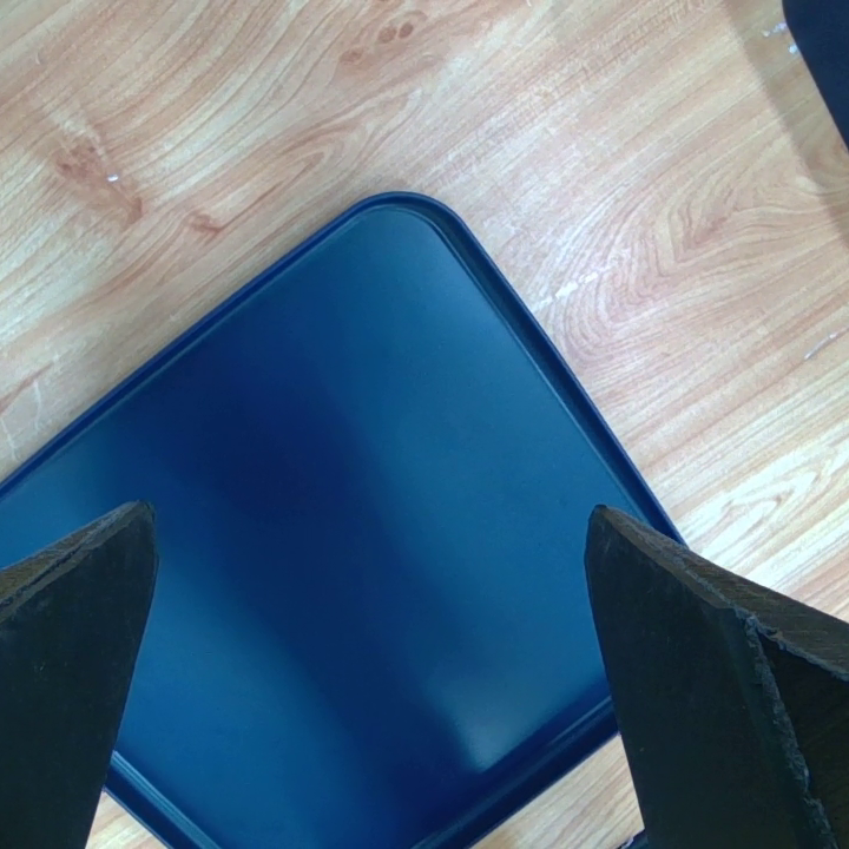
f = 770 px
Report the distance the blue lid at (366, 449) lies ahead of the fingertips along the gripper's heading. Round it. Write numbers in words.

six centimetres

